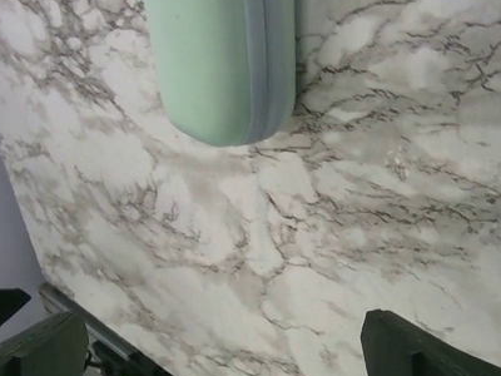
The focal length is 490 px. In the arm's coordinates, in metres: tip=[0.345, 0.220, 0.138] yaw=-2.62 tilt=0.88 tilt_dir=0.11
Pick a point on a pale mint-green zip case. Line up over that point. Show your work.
Pale mint-green zip case: pixel (219, 8)
Spot straight below the gripper: (431, 201)
Offset right in the picture ≈ -0.077 m
Offset up in the picture ≈ 0.077 m
Picture right, in the arm's axes = (cos(yaw), sin(yaw)) = (cos(-2.62), sin(-2.62)) = (-0.867, -0.498)
Picture up, in the arm's axes = (-sin(yaw), cos(yaw)) = (0.498, -0.867)
Move = offset right × picture right + offset up × picture up = -0.077 × (-0.867, -0.498) + 0.077 × (0.498, -0.867) = (0.105, -0.028) m
Target = tip + move = (0.345, 0.220) + (0.105, -0.028) = (0.450, 0.192) m
Distance to move = √(0.105² + (-0.028)²) = 0.109 m
Lined up to begin with (within 0.02 m)? 0.109 ≥ 0.02, so no
